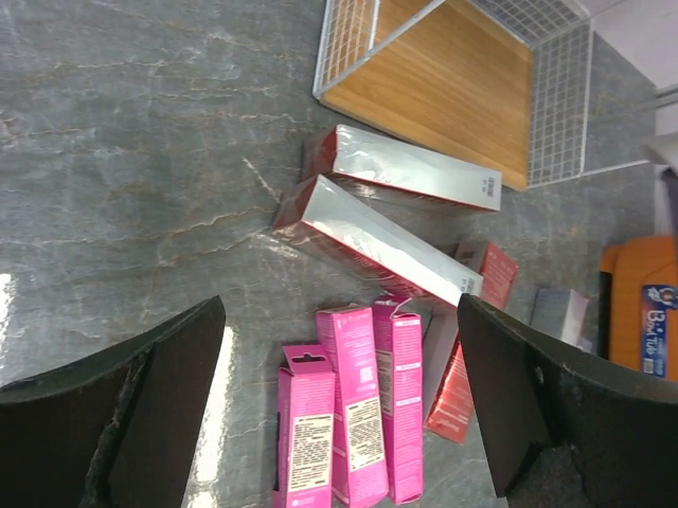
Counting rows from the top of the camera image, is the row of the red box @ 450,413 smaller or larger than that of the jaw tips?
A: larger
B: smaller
A

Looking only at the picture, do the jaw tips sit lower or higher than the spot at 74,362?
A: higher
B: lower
A

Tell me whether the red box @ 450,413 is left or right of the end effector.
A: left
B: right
B

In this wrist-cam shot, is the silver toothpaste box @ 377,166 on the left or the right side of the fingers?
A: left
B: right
B

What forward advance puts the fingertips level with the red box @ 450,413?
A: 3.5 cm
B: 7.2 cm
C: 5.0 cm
C

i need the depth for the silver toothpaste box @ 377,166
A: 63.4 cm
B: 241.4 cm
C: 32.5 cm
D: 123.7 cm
C

